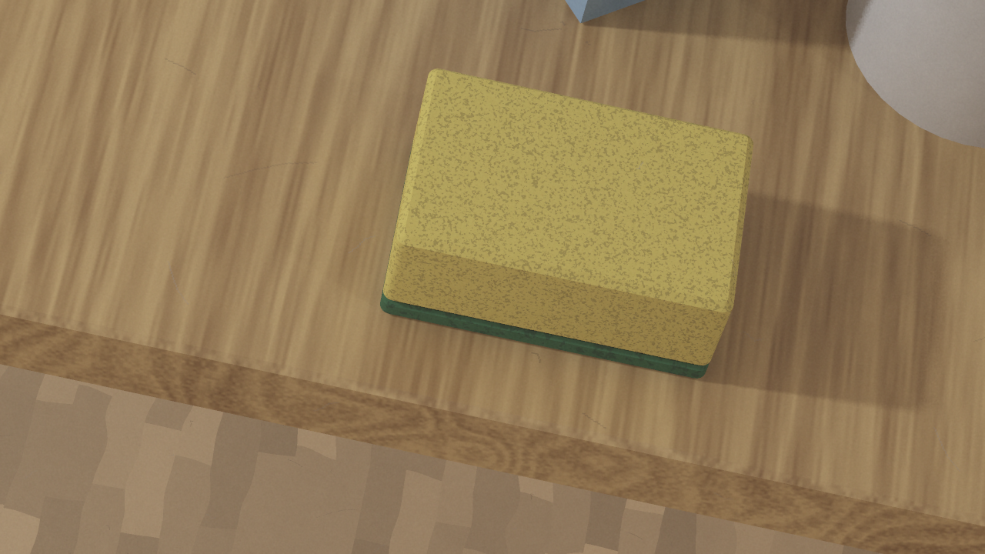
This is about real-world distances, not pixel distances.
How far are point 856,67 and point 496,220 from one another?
0.496 ft

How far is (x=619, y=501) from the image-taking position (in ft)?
4.93

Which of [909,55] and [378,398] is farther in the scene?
[909,55]

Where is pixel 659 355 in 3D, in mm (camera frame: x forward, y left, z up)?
(821, -46, -21)

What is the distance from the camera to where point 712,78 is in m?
0.89

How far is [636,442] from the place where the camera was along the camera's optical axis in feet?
2.67

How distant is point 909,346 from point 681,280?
0.273 ft

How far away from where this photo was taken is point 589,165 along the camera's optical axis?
32.11 inches

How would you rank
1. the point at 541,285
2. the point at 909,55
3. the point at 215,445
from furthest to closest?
the point at 215,445 > the point at 909,55 > the point at 541,285

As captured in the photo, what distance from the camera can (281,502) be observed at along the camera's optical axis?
1472mm

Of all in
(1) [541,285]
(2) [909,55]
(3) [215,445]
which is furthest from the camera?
(3) [215,445]

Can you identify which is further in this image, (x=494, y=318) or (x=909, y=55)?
(x=909, y=55)

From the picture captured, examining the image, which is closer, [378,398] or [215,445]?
[378,398]

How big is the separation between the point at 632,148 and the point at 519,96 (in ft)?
0.11

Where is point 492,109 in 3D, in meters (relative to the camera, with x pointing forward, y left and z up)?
(0.821, 0.000, 0.046)

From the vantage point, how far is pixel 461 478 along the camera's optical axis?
1.50 m

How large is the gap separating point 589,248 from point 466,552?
0.69 meters

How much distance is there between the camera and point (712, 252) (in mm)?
806

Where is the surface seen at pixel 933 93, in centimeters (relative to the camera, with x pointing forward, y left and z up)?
(87.5, -12.8, 5.3)

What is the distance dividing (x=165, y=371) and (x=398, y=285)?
2.68 inches

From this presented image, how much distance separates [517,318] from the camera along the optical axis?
2.678 feet

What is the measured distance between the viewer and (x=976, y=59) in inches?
33.69

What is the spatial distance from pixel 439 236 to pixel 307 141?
0.07m
